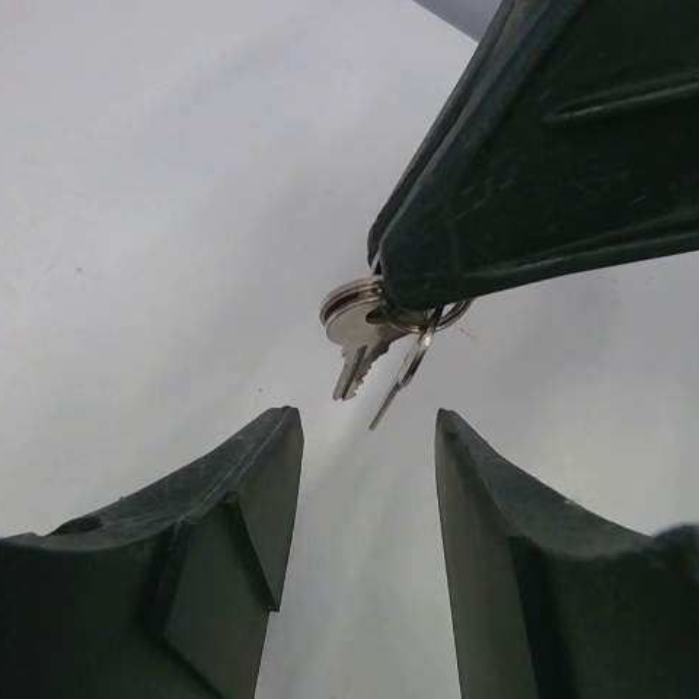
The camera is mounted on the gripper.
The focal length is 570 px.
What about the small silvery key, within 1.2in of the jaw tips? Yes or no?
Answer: no
